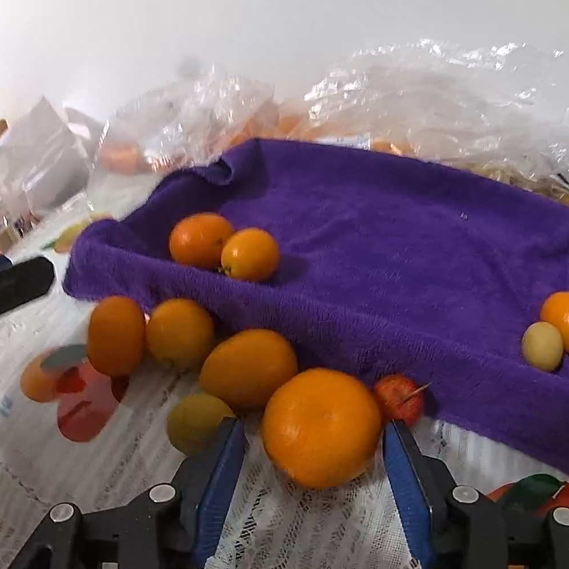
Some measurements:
Prompt: Is there a purple towel in this image?
Response: Yep.

Prompt: At which pixel can you see the big orange, and how far away, in centimetres?
Response: (322,427), 10.8 cm

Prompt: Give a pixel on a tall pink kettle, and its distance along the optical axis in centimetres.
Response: Not in the image.

Prompt: Please report the distance between the lens and the table at pixel (306,565).
Response: About 10.4 cm.

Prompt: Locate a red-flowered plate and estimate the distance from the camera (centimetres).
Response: Not visible.

